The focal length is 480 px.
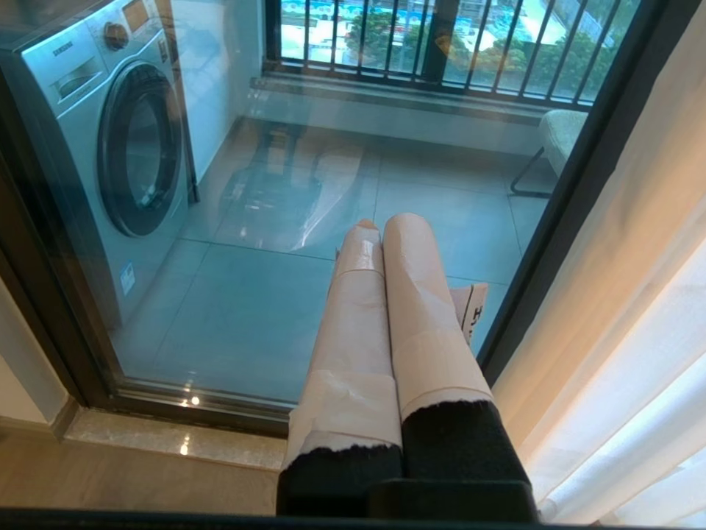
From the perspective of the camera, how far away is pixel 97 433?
121.0cm

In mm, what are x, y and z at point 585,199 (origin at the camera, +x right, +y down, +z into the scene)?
(355, -99, 725)

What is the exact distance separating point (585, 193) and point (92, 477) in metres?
1.26

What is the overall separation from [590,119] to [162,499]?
118.9cm

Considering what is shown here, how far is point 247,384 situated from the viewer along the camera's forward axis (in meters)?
1.15

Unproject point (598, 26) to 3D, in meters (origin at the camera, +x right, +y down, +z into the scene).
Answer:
(0.300, -0.291, 0.580)

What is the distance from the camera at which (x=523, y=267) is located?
34.79 inches

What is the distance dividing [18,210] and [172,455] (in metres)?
0.71

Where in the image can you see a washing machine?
[114, 148]

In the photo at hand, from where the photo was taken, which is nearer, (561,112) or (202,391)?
(561,112)

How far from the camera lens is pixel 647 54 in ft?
1.93

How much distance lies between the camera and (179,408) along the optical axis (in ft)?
3.92

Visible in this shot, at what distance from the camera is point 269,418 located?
120.5 cm

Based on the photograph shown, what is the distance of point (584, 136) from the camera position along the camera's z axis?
2.252 ft

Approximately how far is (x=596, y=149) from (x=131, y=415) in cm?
122.7

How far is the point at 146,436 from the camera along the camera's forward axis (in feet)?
3.95
